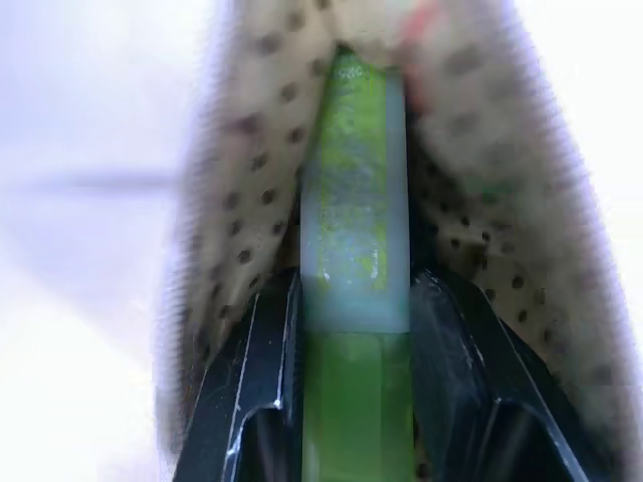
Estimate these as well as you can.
Q: For this image, determine the depth of the slim light-green marker at (353, 200). Tell me briefly.
A: The slim light-green marker at (353, 200) is at a depth of 8.2 cm.
Q: For this image, determine the depth of pixel (451, 218). Tell me briefly.
A: Pixel (451, 218) is at a depth of 9.1 cm.
Q: For this image, determine the depth of pixel (359, 280). Tell me briefly.
A: Pixel (359, 280) is at a depth of 8.2 cm.
Q: For this image, determine the depth of pixel (375, 461). Tell me briefly.
A: Pixel (375, 461) is at a depth of 8.3 cm.
Q: For this image, determine the depth of pixel (410, 41). Tell me briefly.
A: Pixel (410, 41) is at a depth of 6.9 cm.
Q: For this image, determine the depth of pixel (504, 362). Tell me briefly.
A: Pixel (504, 362) is at a depth of 6.0 cm.
Q: how far between the slim light-green marker at (353, 200) and pixel (451, 218)
Tell me briefly.
A: Pixel (451, 218) lies at a distance from the slim light-green marker at (353, 200) of about 2.6 cm.
Q: Based on this photo, what's the distance between pixel (435, 314) and pixel (359, 280)? Tell me briefly.
A: distance from pixel (435, 314) to pixel (359, 280) is roughly 1.7 cm
